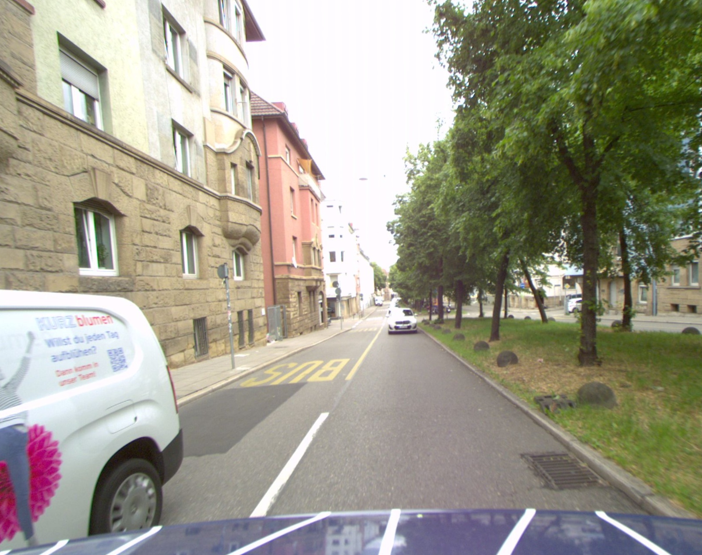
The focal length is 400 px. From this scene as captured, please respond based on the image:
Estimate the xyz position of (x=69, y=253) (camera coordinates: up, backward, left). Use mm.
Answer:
(430, -8792, 5532)

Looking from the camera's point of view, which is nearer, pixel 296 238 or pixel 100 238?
pixel 100 238

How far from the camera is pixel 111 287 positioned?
979cm

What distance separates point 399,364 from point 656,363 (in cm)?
635

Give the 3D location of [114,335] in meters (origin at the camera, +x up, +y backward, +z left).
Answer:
(-0.43, -3.10, 1.69)

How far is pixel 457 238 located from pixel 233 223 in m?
9.93

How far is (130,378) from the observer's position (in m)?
3.08

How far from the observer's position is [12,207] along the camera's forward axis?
7.69 meters

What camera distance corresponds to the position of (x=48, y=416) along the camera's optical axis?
2.37 metres

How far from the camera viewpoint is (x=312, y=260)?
2995 cm

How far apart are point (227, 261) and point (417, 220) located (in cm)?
951

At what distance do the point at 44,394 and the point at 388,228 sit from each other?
1196 inches

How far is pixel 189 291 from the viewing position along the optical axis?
43.5 ft

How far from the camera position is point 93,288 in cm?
932

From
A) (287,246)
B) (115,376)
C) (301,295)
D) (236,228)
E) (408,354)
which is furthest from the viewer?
(301,295)

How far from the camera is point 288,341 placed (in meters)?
23.3

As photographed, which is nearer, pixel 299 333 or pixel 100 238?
pixel 100 238

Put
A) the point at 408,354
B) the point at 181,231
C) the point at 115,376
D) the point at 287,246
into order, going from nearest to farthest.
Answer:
the point at 115,376 → the point at 181,231 → the point at 408,354 → the point at 287,246

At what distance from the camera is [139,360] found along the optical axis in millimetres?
3239

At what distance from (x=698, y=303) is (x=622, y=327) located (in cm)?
1414

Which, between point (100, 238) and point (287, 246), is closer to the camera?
point (100, 238)

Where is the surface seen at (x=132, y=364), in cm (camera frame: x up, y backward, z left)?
(-66, -316, 160)

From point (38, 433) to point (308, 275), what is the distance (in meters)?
27.7
